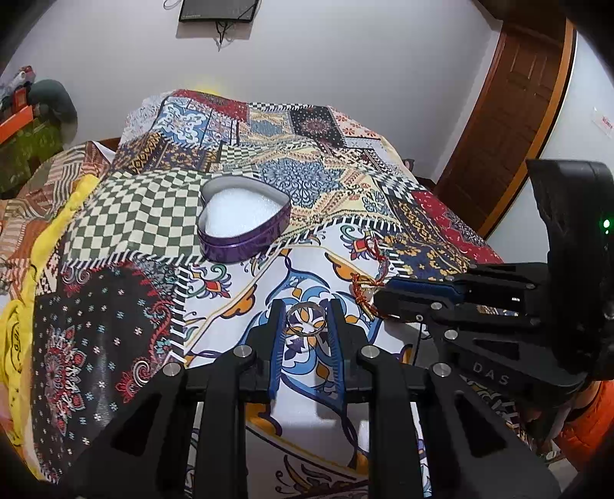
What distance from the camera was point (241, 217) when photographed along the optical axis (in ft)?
0.748

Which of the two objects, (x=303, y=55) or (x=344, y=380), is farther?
(x=303, y=55)

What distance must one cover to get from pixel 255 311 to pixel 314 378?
0.071 m

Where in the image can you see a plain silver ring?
[306, 324]

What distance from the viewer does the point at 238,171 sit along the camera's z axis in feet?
1.038

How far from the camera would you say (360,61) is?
1.122m

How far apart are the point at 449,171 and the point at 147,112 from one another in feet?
7.413

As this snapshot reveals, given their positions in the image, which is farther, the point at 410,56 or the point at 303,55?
the point at 410,56

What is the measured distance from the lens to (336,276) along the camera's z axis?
0.184 meters

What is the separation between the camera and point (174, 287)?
18.1cm

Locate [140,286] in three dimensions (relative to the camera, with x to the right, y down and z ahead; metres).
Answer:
(-0.145, 0.034, 0.165)

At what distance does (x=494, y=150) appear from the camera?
1.319 m

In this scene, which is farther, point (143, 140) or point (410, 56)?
point (410, 56)

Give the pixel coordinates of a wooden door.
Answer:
[510, 115]

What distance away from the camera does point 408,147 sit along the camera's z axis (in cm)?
174.3

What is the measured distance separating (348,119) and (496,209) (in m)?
0.924

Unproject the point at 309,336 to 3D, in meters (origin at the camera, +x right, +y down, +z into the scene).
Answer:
(0.001, 0.056, 0.142)

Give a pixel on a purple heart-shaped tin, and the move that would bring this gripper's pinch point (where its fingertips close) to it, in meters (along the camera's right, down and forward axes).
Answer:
(244, 221), offset (-0.062, -0.060, 0.094)

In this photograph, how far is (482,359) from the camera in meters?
0.073

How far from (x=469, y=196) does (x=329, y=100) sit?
4.492 ft
